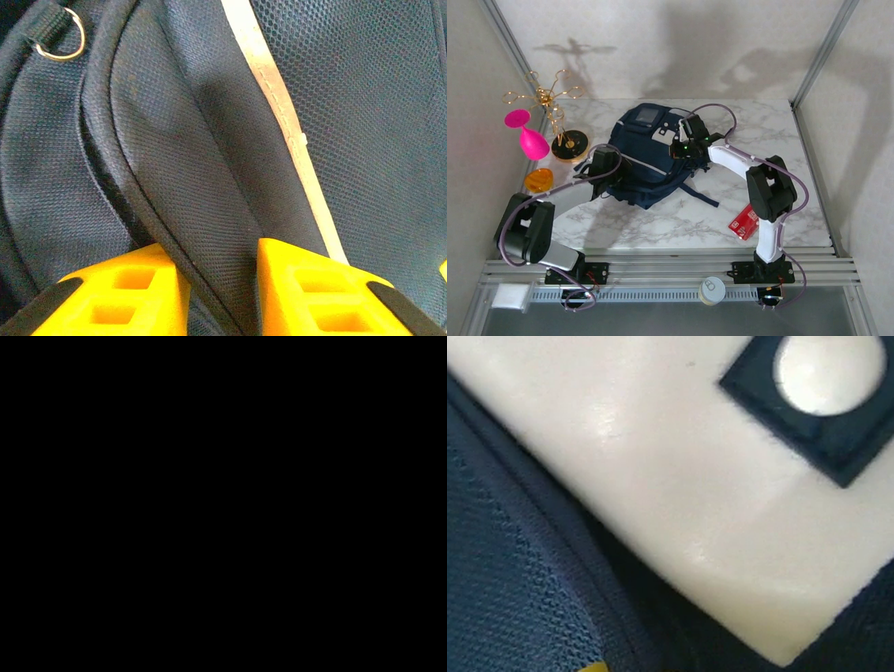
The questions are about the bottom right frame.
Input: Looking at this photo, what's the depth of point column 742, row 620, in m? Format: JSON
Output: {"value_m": 0.083}
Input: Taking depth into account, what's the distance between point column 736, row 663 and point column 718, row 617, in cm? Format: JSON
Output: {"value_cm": 1.1}
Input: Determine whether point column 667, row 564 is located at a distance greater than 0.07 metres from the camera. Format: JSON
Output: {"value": true}
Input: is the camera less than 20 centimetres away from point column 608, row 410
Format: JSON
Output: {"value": true}
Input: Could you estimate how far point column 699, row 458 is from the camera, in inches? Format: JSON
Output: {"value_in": 3.3}
